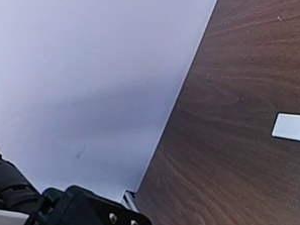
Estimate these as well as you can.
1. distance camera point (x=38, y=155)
74.0 centimetres
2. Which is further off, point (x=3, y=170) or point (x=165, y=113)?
Point (x=165, y=113)
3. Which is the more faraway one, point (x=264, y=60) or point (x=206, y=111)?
Point (x=206, y=111)
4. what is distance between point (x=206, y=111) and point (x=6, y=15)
47.0 centimetres
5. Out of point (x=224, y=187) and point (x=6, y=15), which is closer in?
Point (x=224, y=187)
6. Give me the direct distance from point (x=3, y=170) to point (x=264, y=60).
38.0 centimetres
